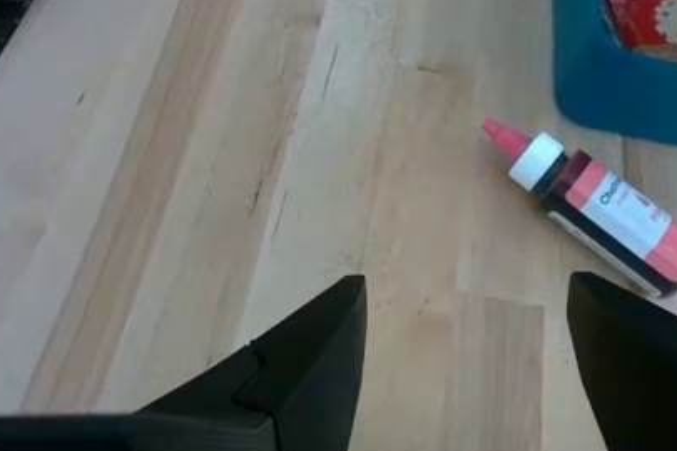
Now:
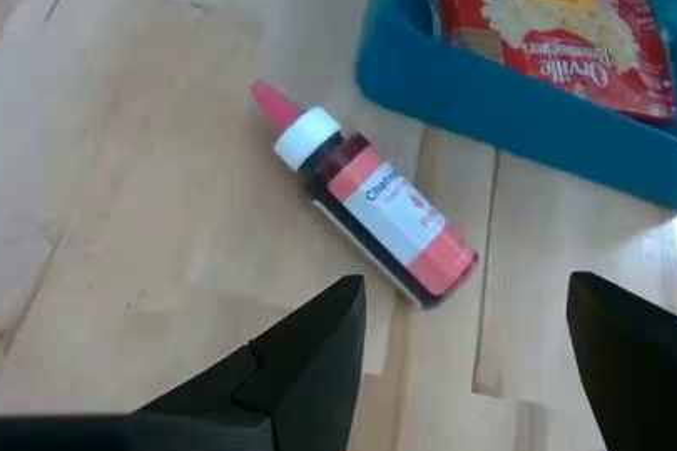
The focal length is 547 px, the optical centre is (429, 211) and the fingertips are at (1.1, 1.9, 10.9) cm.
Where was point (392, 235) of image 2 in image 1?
[627, 233]
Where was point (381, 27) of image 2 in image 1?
[590, 56]
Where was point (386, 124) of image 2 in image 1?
[591, 142]
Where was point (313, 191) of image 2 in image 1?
[549, 204]
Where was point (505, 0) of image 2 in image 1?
[676, 15]
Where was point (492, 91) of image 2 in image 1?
out of view
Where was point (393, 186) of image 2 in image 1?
[621, 190]
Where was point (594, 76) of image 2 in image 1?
out of view
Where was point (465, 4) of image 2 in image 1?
[640, 25]
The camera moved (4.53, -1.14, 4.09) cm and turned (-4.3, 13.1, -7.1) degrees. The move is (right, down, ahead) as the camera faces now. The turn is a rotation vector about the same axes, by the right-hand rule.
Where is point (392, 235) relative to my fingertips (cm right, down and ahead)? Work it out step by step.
Match in image 1: (627, 233)
Lens distortion: small
With the camera's turn undone = (627, 233) rotated by (4.3, -13.1, 7.1) degrees = (493, 207)
Shift in x = 493 - 392 = 101 px
Pixels from centre = 493 - 429 = 64 px
Depth = (focal length * move right - pixels from centre * move ahead) / shift = (547 * 4.53 - 64 * 4.09) / 101 = (2477.91 - 261.76) / 101 = 2216.15 / 101 = 21.9 cm
Right of the camera = (x - centre x) * depth / focal length = (392 - 429) * 21.9 / 547 = -1.5 cm
Down from the camera = (y - centre y) * depth / focal length = (235 - 211) * 21.9 / 547 = 1.0 cm
From the fingertips = (right, down, depth) - fingertips = (-1.5, 1.0, 21.9) - (1.1, 1.9, 10.9) = (-2.6, -0.9, 11.0) cm
Between the fingers? no
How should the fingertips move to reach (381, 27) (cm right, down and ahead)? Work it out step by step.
Match in image 1: (590, 56)
Lens distortion: small
With the camera's turn undone = (590, 56) rotated by (4.3, -13.1, 7.1) degrees = (483, 32)
Shift in x = 483 - 381 = 102 px
Pixels from centre = 483 - 429 = 54 px
Depth = (focal length * move right - pixels from centre * move ahead) / shift = (547 * 4.53 - 54 * 4.09) / 102 = (2477.91 - 220.86) / 102 = 2257.05 / 102 = 22.1 cm
Right of the camera = (x - centre x) * depth / focal length = (381 - 429) * 22.1 / 547 = -1.9 cm
Down from the camera = (y - centre y) * depth / focal length = (27 - 211) * 22.1 / 547 = -7.4 cm
From the fingertips = (right, down, depth) - fingertips = (-1.9, -7.4, 22.1) - (1.1, 1.9, 10.9) = (-3.0, -9.3, 11.2) cm
Between the fingers? no
